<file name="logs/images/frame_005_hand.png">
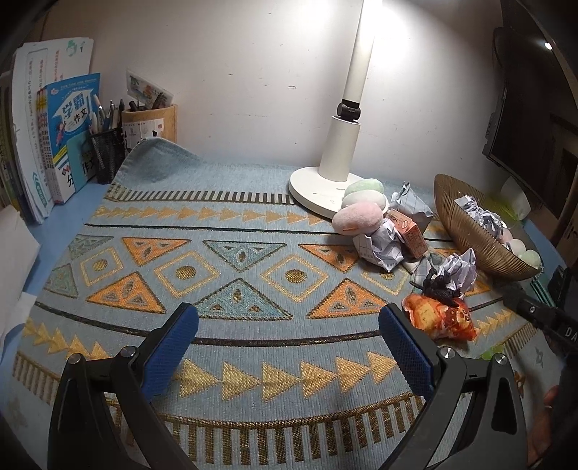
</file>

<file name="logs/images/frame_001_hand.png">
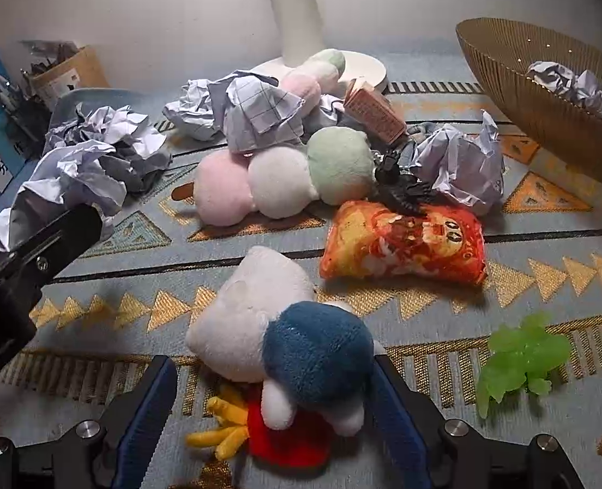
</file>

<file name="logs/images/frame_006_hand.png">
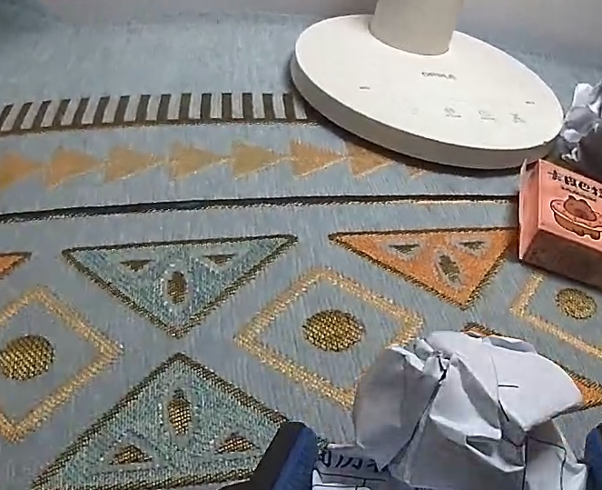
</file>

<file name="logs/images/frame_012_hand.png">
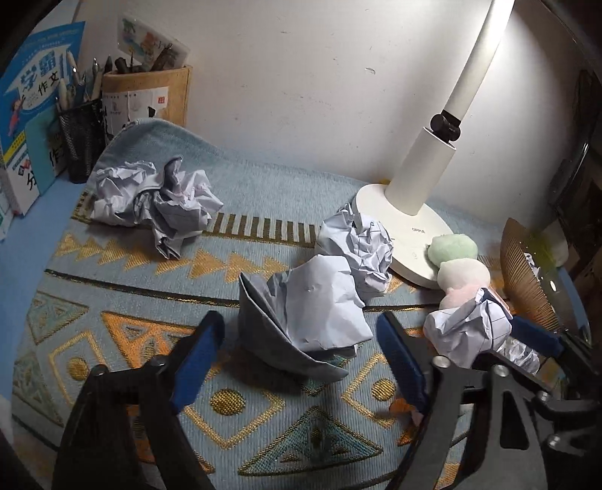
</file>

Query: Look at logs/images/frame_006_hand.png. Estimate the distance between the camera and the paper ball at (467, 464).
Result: roughly 9.0cm
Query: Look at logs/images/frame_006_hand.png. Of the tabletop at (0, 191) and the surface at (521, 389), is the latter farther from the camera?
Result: no
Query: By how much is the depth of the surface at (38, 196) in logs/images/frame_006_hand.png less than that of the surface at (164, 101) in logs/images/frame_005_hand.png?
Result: 3.5cm
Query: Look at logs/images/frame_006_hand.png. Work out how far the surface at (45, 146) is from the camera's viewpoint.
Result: roughly 23.1cm
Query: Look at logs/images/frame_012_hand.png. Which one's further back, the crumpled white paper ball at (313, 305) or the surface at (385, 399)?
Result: the surface at (385, 399)
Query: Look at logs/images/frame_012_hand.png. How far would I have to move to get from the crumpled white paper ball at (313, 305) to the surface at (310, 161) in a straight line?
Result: roughly 22.7cm
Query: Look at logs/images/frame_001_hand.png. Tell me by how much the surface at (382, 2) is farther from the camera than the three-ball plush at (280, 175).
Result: roughly 13.4cm
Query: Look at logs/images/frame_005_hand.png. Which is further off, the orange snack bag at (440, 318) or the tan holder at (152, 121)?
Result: the tan holder
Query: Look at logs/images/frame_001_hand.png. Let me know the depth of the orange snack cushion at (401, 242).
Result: roughly 14.9cm
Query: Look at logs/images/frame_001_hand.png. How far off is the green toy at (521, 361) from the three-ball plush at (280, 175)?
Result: roughly 15.6cm
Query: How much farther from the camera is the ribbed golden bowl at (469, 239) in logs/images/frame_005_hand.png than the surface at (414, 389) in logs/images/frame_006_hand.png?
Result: 12.4cm
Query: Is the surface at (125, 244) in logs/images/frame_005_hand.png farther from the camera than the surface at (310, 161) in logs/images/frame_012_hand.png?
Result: no
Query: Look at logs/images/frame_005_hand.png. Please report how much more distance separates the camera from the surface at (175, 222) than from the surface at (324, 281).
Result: roughly 3.4cm
